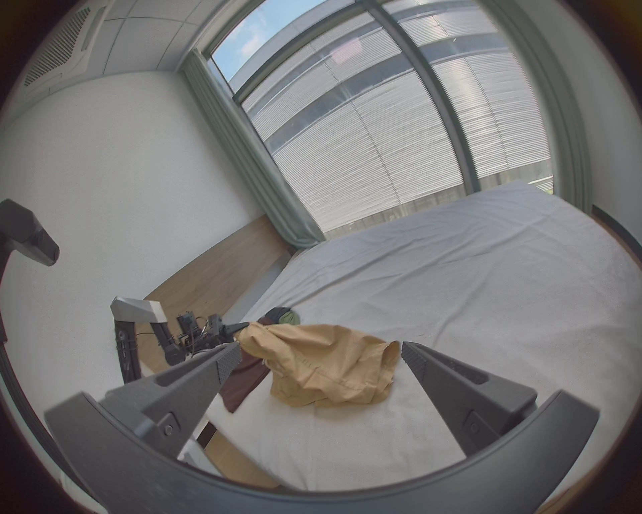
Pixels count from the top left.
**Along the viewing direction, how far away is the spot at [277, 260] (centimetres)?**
150.0 centimetres from the camera.

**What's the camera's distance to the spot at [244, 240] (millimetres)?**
Its depth is about 1298 millimetres.

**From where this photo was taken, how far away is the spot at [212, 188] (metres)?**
The depth is 1.208 metres.

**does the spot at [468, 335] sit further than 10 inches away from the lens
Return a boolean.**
True

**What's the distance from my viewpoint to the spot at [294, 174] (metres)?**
Approximately 1.415 metres.

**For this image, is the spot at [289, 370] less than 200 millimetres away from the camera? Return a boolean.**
False

